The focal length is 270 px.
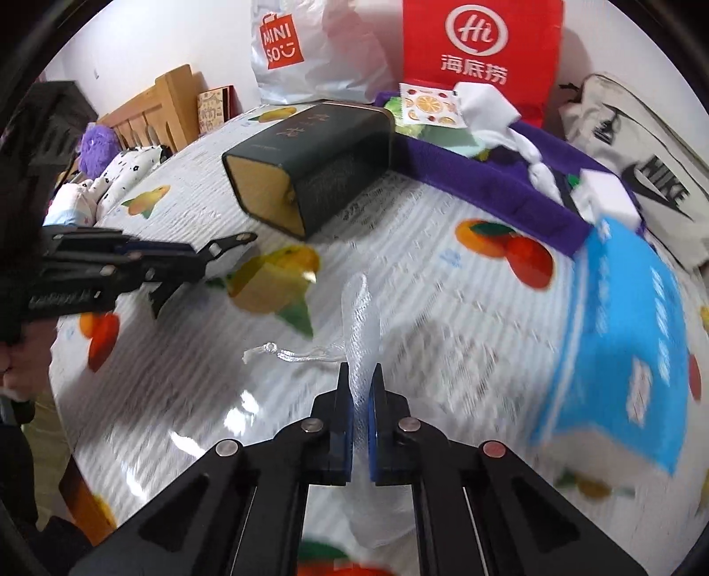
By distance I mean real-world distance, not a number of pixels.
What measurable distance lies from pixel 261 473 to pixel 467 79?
1.497 ft

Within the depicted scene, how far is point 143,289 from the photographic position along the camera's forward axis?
16.8 cm

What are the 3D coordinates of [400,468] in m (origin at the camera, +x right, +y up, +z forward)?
(0.011, -0.047, 0.066)

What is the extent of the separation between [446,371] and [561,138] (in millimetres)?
441

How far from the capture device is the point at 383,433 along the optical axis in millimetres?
77

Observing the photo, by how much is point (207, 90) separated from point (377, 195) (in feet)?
2.85

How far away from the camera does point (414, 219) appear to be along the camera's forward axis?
19.6 centimetres

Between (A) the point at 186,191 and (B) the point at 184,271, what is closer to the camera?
(B) the point at 184,271

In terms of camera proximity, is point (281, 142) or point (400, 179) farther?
point (400, 179)

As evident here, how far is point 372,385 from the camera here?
10.4 centimetres

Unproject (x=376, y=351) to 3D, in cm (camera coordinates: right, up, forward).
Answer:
(0.7, -2.2, 11.8)

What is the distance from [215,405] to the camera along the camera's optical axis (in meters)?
0.12

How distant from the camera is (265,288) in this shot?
0.541 ft

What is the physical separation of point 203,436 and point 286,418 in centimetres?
5.0

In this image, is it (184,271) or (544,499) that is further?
(184,271)

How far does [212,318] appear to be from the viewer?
0.501 ft

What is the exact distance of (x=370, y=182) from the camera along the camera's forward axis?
0.21 metres
